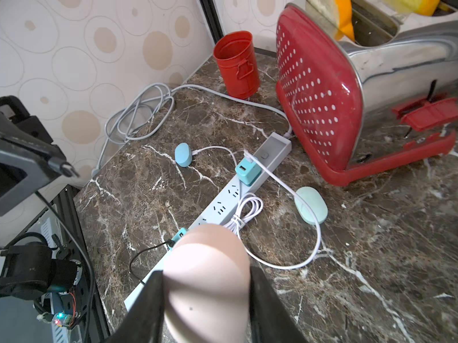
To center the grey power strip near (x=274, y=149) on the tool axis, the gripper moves 13 cm right and 5 cm down.
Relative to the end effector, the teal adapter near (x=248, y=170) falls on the right.
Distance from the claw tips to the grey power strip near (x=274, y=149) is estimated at 33 cm.
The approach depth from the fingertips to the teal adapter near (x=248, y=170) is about 23 cm.
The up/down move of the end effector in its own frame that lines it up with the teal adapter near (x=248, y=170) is 6 cm down.
